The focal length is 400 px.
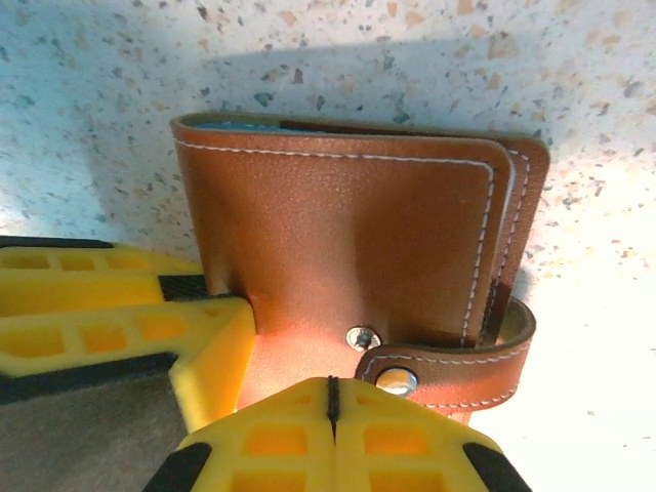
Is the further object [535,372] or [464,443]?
[535,372]

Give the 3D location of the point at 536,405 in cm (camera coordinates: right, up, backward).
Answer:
(6.4, -4.8, -12.2)

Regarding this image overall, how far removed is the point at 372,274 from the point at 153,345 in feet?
0.157

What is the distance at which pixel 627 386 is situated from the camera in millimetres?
110

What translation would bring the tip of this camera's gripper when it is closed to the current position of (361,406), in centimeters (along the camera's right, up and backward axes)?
(0.5, 0.5, 1.7)

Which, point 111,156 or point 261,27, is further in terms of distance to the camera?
point 111,156

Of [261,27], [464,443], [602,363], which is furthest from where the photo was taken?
[602,363]

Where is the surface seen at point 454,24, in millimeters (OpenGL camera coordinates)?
(24, 43, -75)

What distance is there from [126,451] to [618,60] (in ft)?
0.380

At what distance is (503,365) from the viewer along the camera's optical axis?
0.300 feet

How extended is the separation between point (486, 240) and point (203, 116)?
0.070 metres

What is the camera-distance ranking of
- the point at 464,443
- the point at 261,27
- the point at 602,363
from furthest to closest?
1. the point at 602,363
2. the point at 261,27
3. the point at 464,443

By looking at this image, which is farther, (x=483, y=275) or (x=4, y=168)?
(x=4, y=168)

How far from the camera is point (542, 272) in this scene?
98 mm

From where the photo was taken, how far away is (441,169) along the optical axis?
0.072 meters

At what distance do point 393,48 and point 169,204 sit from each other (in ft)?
0.244

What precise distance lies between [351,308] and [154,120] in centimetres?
6.9

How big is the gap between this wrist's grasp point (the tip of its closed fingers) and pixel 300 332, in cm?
2.0

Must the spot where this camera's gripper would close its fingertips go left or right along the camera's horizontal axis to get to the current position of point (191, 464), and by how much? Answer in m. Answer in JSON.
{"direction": "left", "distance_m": 0.021}

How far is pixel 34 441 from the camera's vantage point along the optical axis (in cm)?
6.3

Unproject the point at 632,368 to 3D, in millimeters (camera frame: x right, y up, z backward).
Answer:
(81, -32, -106)

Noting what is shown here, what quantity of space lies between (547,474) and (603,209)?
0.102m

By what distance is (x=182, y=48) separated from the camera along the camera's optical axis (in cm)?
9.1

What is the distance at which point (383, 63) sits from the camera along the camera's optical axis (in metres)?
0.082

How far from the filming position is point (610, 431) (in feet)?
0.394

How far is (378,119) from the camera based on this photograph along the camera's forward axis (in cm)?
8.8

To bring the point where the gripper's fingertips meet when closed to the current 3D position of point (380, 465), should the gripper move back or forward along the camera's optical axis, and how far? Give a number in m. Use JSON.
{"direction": "back", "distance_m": 0.035}
